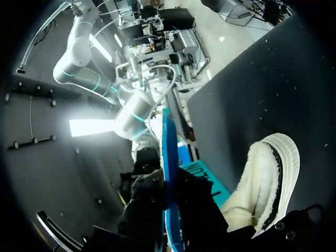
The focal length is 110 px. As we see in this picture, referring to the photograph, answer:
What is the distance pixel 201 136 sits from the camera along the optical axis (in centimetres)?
53.4

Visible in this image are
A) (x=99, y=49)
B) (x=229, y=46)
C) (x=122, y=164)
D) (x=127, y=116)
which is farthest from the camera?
(x=122, y=164)

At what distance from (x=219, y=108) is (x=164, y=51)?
6.355 feet

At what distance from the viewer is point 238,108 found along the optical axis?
192 mm

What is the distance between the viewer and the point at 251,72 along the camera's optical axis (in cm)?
12.2

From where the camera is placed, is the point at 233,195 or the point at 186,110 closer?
the point at 233,195

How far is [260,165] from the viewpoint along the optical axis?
96 mm

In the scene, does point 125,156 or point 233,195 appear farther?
point 125,156

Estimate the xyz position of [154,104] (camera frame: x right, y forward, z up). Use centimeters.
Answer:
(-5.4, 35.7, 8.1)

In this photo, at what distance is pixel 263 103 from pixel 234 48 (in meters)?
1.160

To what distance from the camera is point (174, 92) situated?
1.192 meters

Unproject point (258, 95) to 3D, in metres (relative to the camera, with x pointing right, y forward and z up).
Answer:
(0.135, 0.126, 0.052)

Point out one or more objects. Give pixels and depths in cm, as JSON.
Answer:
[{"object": "blue underside", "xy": [168, 174], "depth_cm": 8.4}]

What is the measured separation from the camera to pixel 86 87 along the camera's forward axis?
0.377 meters

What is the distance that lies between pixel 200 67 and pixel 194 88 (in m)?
0.688

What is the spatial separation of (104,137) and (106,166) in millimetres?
984

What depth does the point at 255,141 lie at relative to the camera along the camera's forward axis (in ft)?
0.524

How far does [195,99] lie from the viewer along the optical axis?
1.525ft
